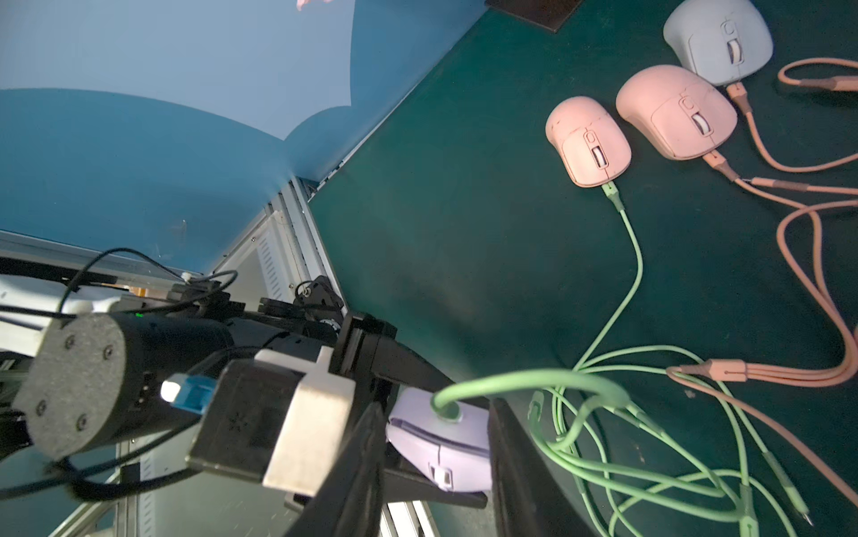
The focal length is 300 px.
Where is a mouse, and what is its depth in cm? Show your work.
Pixel: (585, 135)
Endpoints: (564, 100), (611, 180)
Span in pixels = sqrt((611 - 564)^2 + (180 - 100)^2) = 93 px
Real span: about 9.7 cm
Depth = focal length * real span / span in pixels = 300 * 9.7 / 93 = 31.3 cm
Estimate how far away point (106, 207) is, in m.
0.46
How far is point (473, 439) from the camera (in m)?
0.14
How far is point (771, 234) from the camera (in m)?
0.25
